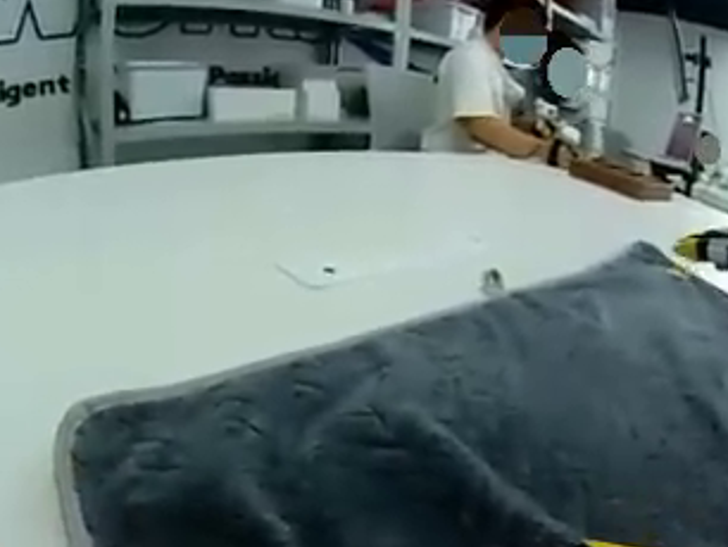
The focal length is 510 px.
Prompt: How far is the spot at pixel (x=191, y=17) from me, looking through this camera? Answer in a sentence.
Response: The camera sees the spot at pixel (x=191, y=17) at a depth of 2265 mm.

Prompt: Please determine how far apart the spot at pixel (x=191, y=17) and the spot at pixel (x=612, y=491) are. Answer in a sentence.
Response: Measured in 3D, the distance from the spot at pixel (x=191, y=17) to the spot at pixel (x=612, y=491) is 2692 mm.

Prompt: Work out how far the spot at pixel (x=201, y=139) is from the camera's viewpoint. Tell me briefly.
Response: The spot at pixel (x=201, y=139) sits 2516 mm from the camera.

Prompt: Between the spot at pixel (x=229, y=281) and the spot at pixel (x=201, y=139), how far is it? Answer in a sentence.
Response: A string stretched from the spot at pixel (x=201, y=139) to the spot at pixel (x=229, y=281) would measure 2372 mm.

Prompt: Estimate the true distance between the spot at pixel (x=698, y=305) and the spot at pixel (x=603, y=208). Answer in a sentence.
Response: The vector from the spot at pixel (x=698, y=305) to the spot at pixel (x=603, y=208) has a length of 533 mm.

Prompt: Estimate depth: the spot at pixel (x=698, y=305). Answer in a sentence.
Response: The distance between the camera and the spot at pixel (x=698, y=305) comes out to 484 mm.

